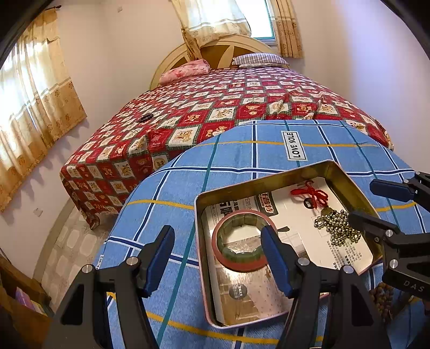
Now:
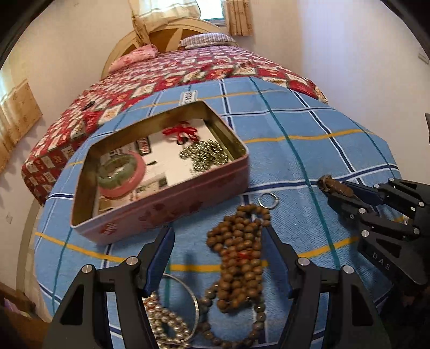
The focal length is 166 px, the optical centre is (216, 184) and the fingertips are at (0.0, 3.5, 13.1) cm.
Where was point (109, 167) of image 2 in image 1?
[227, 227]
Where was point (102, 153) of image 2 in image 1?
[210, 203]
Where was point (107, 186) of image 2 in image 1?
[241, 261]
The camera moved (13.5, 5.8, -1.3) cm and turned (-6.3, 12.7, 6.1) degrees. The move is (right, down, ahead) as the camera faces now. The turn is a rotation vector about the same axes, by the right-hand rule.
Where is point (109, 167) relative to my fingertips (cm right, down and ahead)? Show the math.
Match in image 1: (227, 227)
Lens distortion: too large to triangulate
Depth by eye ≈ 21.2 cm
Right of the camera ≈ -16.2 cm
Down from the camera ≈ -2.7 cm
Offset = (right, down, depth) - fingertips = (-16.2, -2.7, 21.2) - (0.0, 3.5, 13.1) = (-16.2, -6.2, 8.1) cm
Between the fingers? no
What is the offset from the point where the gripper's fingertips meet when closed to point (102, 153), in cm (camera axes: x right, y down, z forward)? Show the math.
Match in image 1: (210, 203)
Lens distortion: too large to triangulate
Depth by eye ≈ 22.5 cm
Right of the camera ≈ -19.1 cm
Down from the camera ≈ -5.3 cm
Offset = (right, down, depth) - fingertips = (-19.1, -5.3, 22.5) - (0.0, 3.5, 13.1) = (-19.1, -8.8, 9.4) cm
Between the fingers? no
